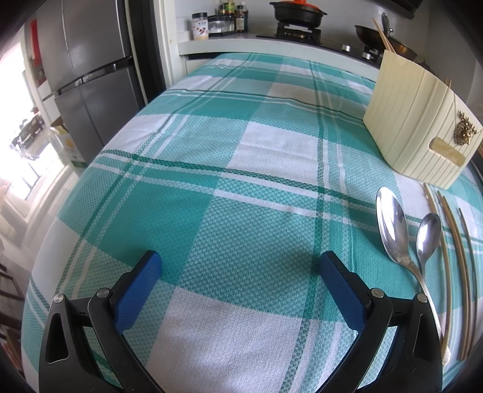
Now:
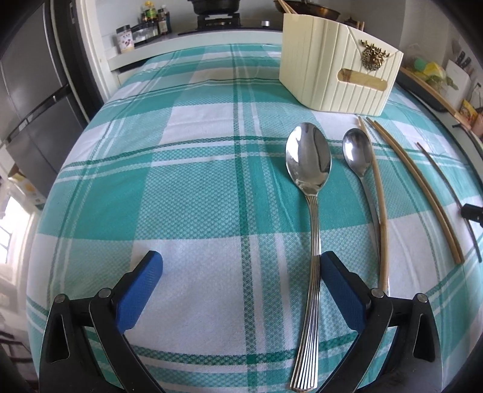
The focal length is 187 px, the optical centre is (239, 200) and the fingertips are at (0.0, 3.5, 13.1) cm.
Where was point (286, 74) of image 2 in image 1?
[374, 119]
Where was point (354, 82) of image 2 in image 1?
[440, 153]
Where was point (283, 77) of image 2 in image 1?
[369, 120]
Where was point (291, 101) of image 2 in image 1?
[375, 154]
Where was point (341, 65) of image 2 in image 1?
[436, 133]
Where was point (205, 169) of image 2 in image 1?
[281, 222]
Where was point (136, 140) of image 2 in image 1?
[199, 150]
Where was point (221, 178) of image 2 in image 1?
[297, 241]
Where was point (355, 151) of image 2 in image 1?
[427, 236]
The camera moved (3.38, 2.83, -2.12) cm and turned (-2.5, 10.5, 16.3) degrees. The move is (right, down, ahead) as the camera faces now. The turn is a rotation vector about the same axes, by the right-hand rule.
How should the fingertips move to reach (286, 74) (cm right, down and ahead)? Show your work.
In image 1: (374, 119)
Lens distortion: too large to triangulate
Estimated depth ≈ 21.2 cm
Right of the camera ≈ 6.5 cm
Down from the camera ≈ -17.6 cm
From the fingertips = (right, down, depth) - fingertips = (6.5, -17.6, 21.2) - (0.0, 3.5, 13.1) = (6.5, -21.1, 8.1) cm
If I closed now, would that point be between the fingertips? no
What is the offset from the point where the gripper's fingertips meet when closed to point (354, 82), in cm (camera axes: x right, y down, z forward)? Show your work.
In image 1: (440, 153)
Lens distortion: too large to triangulate
Estimated depth ≈ 15.7 cm
Right of the camera ≈ 13.6 cm
Down from the camera ≈ -13.9 cm
From the fingertips = (right, down, depth) - fingertips = (13.6, -13.9, 15.7) - (0.0, 3.5, 13.1) = (13.6, -17.4, 2.6) cm
If I closed now, would that point be between the fingertips? no
